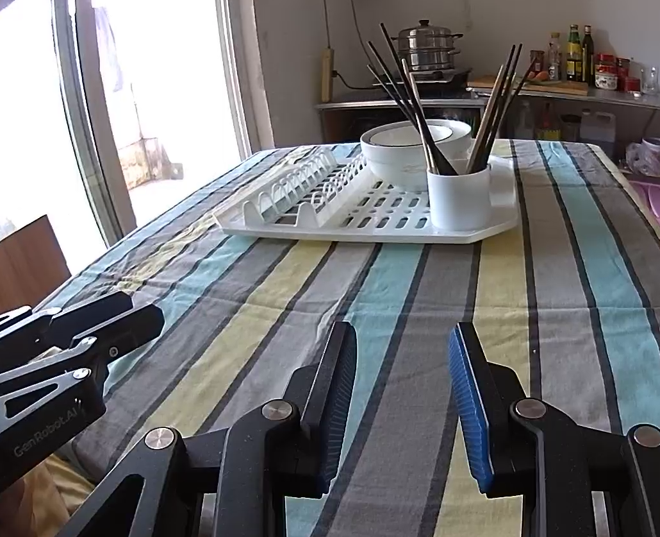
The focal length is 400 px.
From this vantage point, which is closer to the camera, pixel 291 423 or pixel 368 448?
pixel 291 423

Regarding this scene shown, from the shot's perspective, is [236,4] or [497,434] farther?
[236,4]

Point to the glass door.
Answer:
(82, 75)

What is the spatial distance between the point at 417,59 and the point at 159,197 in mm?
2507

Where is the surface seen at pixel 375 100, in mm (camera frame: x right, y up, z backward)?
(161, 649, -1426)

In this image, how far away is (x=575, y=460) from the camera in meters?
0.058

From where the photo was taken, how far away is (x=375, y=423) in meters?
0.228

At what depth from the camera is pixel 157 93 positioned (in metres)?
2.948

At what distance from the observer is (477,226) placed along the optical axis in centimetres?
38.3

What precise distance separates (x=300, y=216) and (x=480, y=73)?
4.990ft

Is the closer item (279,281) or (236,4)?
(279,281)

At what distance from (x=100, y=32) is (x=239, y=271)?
2.766m

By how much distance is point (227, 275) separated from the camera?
416 millimetres

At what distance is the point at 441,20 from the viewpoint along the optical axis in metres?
1.504

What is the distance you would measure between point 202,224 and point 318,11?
1.324 m

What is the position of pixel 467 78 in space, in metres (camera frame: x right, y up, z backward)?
(0.590, 0.844, -1.531)

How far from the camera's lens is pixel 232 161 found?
1568 millimetres

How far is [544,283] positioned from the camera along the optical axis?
1.006 ft
